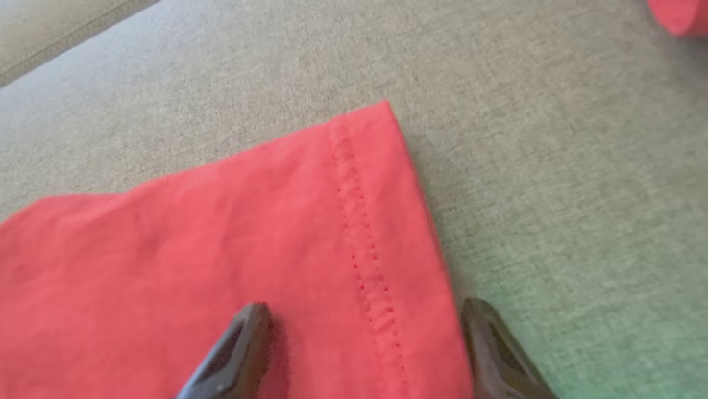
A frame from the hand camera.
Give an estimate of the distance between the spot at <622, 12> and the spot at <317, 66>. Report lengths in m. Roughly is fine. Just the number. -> 0.09
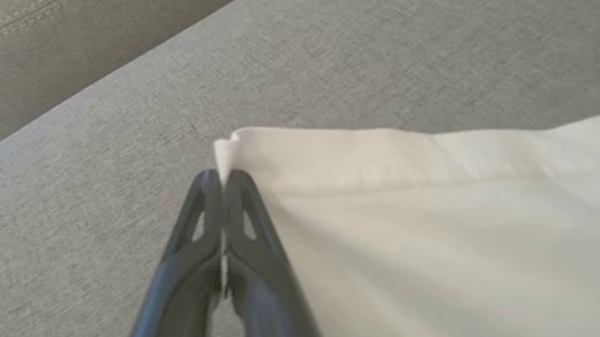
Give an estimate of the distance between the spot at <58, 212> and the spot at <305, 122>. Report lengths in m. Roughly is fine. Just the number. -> 0.10
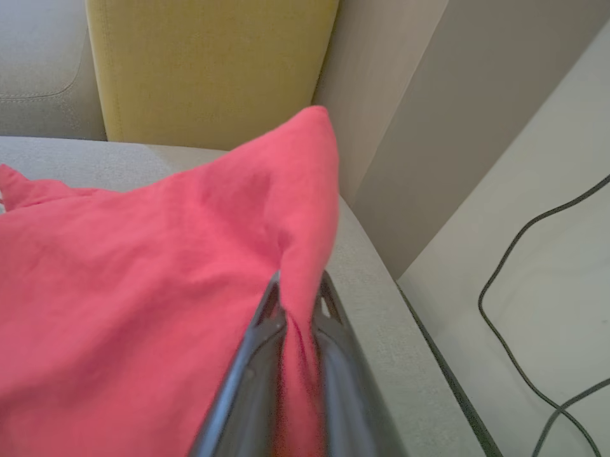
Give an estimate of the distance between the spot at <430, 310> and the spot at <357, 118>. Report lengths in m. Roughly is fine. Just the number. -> 0.41
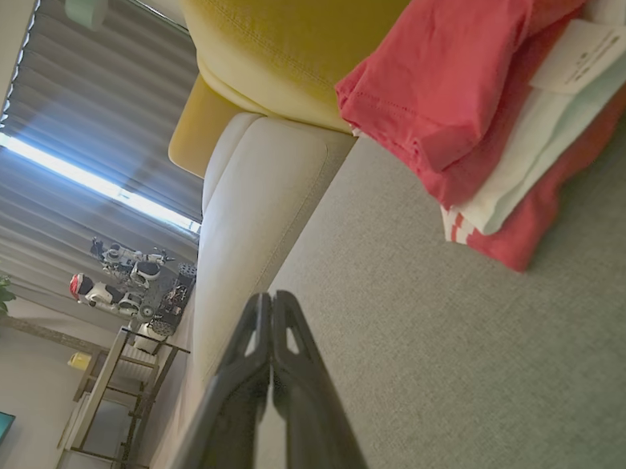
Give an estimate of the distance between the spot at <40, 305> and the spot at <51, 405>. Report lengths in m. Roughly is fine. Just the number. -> 1.36
